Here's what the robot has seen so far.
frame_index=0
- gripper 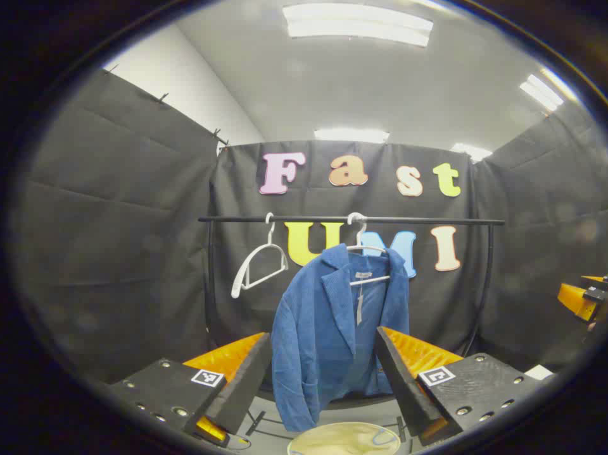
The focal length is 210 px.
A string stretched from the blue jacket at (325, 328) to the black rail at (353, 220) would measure 0.32 metres.
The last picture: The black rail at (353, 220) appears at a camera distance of 0.52 metres.
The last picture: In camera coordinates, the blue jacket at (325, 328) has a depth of 0.41 metres.
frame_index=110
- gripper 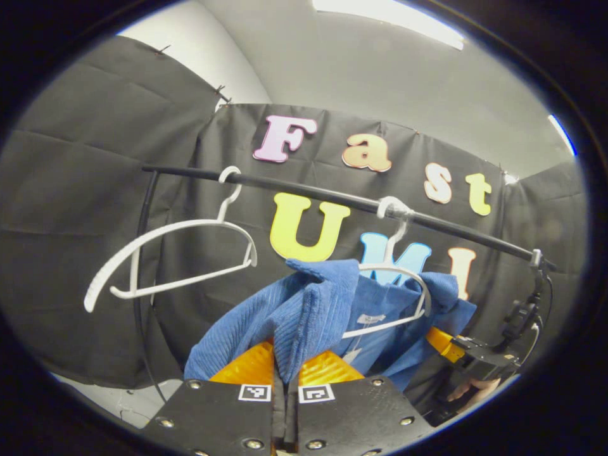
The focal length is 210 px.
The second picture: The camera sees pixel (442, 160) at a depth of 0.87 metres.
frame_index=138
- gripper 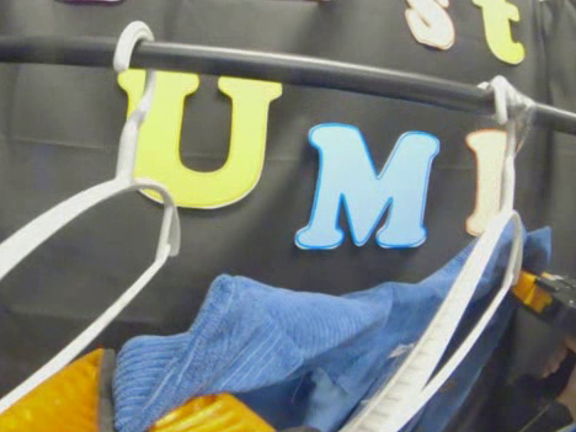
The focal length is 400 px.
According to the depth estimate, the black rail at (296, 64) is 0.20 metres from the camera.
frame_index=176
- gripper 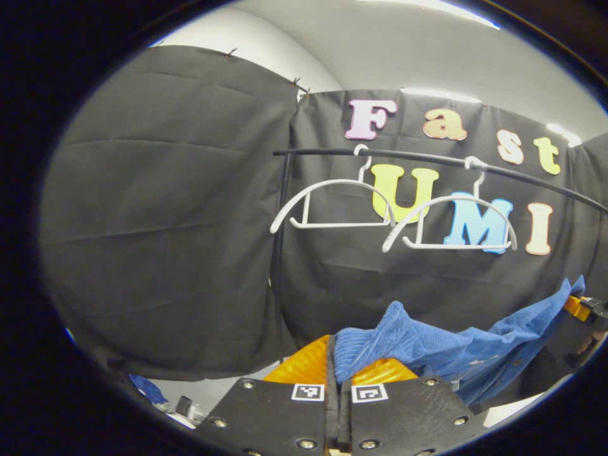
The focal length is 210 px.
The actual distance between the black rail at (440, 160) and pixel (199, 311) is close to 1.13 metres.
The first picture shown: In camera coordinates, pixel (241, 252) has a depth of 1.13 metres.
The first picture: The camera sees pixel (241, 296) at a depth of 1.08 metres.
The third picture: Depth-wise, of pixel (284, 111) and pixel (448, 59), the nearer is pixel (284, 111).
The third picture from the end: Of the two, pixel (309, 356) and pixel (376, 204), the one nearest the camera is pixel (309, 356).
